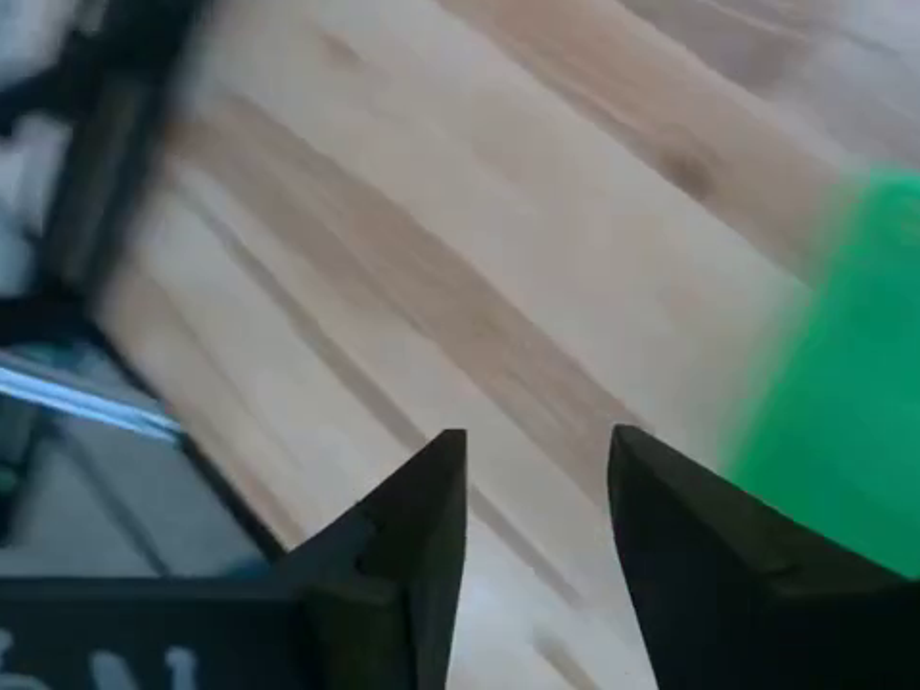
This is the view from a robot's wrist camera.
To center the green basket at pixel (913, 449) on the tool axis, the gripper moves 15.0 cm right and 5.9 cm down.
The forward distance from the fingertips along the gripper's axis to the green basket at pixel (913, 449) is 10.2 cm.
